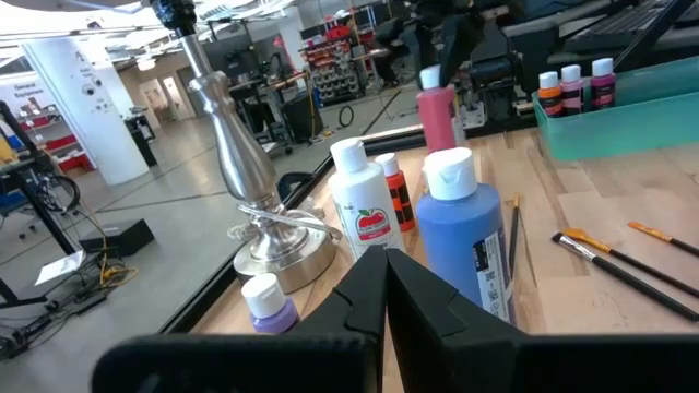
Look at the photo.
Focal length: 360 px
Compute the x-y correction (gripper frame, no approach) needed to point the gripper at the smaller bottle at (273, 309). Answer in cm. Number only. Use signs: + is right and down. [-7.9, 13.9]
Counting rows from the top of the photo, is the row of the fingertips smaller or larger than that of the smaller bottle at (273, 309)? smaller
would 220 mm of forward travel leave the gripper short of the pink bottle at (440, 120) yes
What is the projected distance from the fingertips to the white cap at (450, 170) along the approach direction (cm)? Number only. 10.5
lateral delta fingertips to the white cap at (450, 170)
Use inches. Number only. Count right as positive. 1.9
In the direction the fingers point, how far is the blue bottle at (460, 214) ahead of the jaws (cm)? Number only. 9.6
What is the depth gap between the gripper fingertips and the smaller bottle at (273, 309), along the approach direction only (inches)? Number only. 6.3
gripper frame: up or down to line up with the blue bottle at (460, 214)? down
